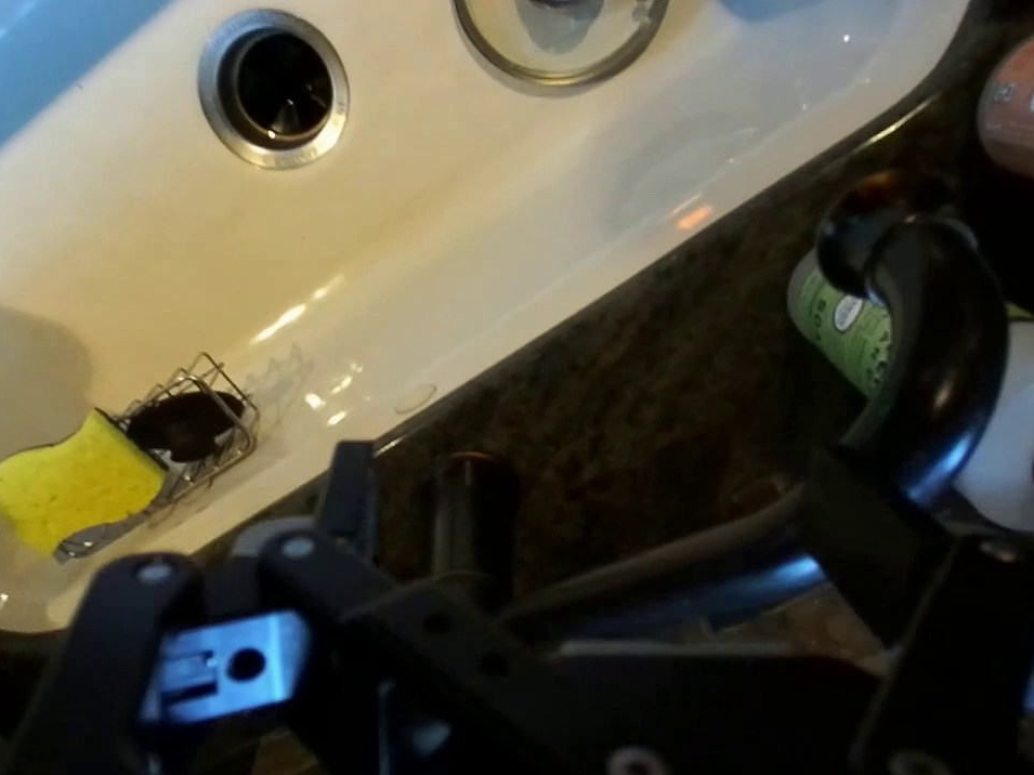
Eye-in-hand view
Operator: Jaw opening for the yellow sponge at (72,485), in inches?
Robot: 2.6 in
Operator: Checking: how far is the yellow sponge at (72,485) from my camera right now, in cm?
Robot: 55.4 cm
